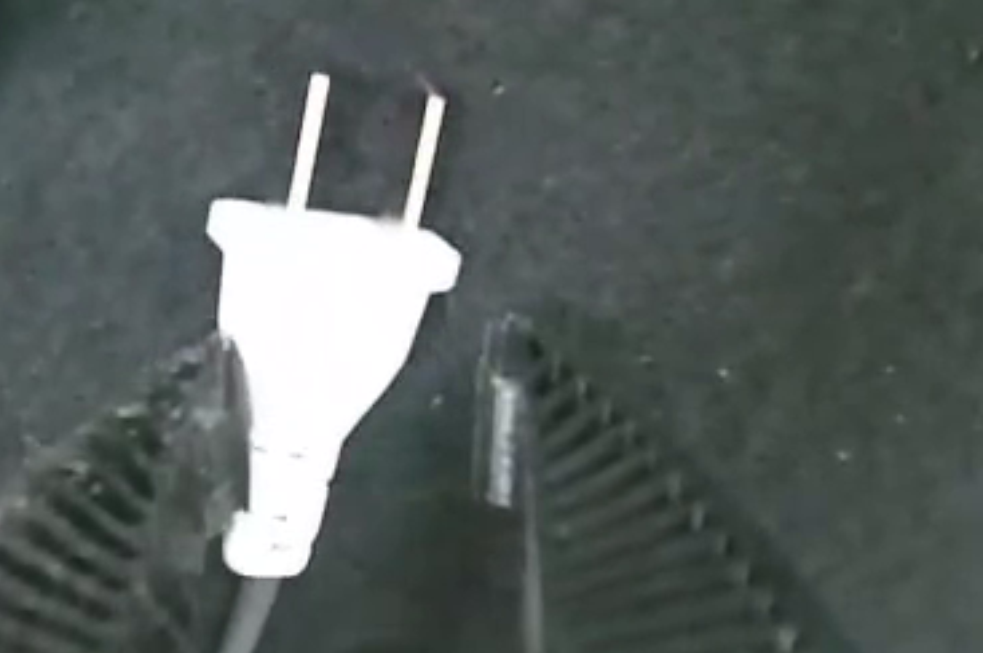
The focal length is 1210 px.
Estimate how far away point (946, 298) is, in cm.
14.1
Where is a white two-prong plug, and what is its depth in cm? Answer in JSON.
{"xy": [330, 303], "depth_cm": 11.7}
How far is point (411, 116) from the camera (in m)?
0.124
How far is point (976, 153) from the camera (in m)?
0.137
